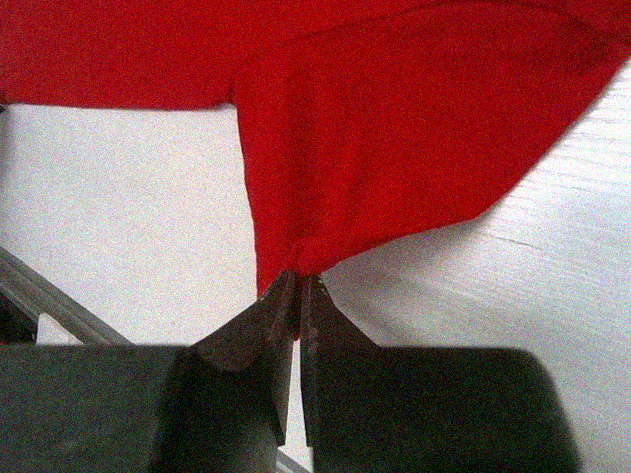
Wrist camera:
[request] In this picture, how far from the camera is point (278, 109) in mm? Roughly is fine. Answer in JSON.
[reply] {"estimate_mm": 213}
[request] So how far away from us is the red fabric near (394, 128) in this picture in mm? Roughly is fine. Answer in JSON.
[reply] {"estimate_mm": 188}
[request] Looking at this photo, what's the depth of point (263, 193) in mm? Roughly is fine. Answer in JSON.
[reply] {"estimate_mm": 217}
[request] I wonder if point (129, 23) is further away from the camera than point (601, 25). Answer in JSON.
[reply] {"estimate": true}
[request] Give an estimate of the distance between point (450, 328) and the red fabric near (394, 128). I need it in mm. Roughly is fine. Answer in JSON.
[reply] {"estimate_mm": 98}
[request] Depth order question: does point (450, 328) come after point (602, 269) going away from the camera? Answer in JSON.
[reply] {"estimate": true}
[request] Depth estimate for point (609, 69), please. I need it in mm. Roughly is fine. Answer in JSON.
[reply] {"estimate_mm": 139}
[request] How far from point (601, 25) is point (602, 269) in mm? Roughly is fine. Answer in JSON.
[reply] {"estimate_mm": 90}
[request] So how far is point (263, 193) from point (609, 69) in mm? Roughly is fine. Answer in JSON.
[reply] {"estimate_mm": 161}
